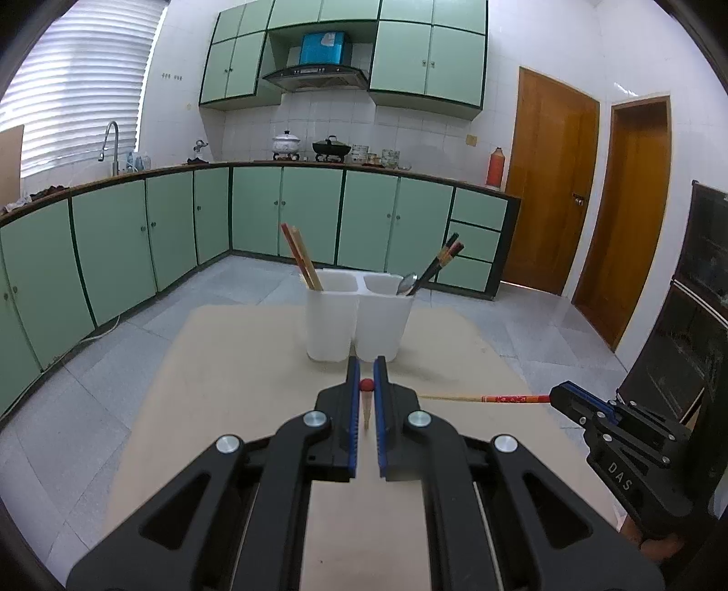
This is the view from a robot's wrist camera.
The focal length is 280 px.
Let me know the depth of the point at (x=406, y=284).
Estimated at 41.4 centimeters.
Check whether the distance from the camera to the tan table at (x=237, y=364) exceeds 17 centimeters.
Yes
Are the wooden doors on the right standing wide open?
No, they are shut.
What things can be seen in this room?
A tan table with a white utensil holder, chopsticks and other utensils, green cabinets, a range hood, pots, a faucet, a window with blinds, wooden doors and a black gripper.
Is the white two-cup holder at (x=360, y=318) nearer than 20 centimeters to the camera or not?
No
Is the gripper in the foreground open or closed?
Nearly closed, with a narrow gap.
